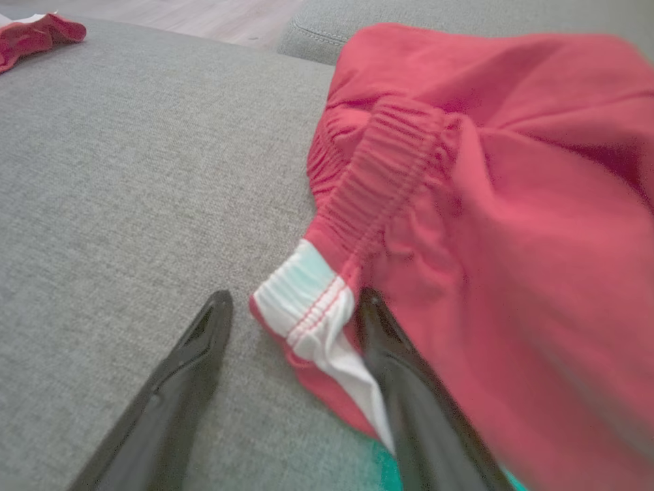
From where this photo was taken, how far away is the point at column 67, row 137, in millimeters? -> 140 millimeters
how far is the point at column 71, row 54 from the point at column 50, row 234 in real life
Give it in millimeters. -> 166 millimeters
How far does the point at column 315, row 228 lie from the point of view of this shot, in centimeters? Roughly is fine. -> 9 centimeters
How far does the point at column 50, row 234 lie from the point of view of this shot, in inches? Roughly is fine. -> 4 inches
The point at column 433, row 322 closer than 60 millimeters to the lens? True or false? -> false
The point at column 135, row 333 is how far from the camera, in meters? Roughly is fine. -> 0.09 meters
